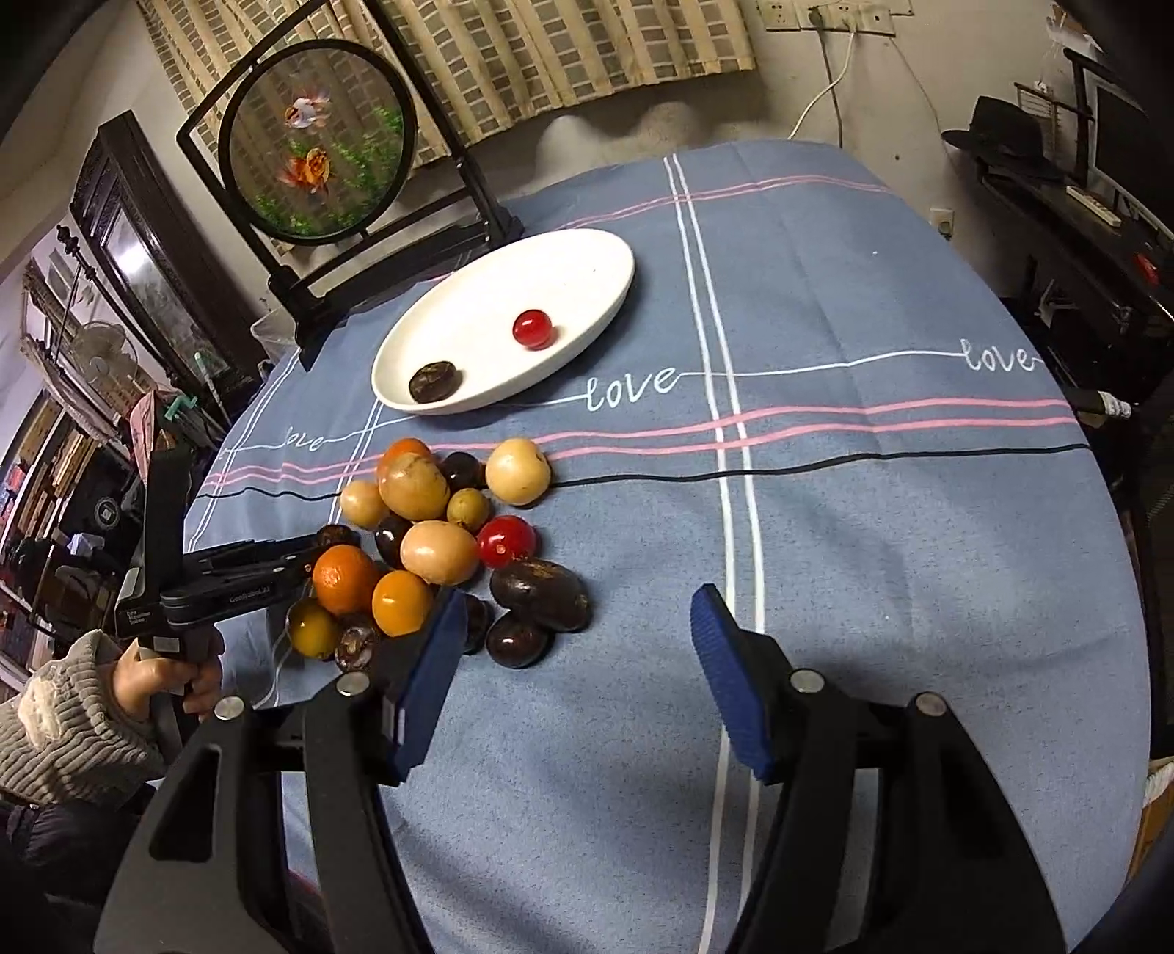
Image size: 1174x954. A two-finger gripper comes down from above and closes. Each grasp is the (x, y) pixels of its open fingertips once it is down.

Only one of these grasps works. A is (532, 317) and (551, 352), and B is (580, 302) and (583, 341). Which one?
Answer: A

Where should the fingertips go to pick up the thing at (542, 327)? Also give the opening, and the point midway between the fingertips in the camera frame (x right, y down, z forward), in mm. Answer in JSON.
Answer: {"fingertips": [[513, 364], [554, 310]], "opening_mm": 65, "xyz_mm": [-37, -114, 343]}

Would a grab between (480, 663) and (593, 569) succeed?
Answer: Yes

